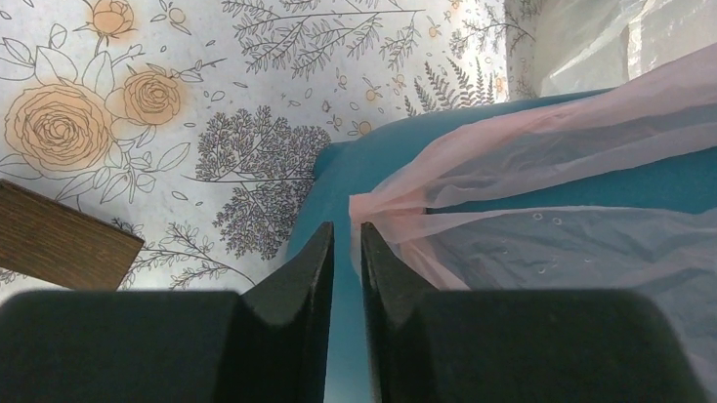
**Question:** How far does the hand need to go straight ahead to be even with the brown wooden block in millimeters? Tell me briefly.
**Answer:** It's 5 mm.

**Question:** Quick one: lateral offset from the jaws to the brown wooden block in millimeters? Tell me briefly.
**Answer:** 128 mm left.

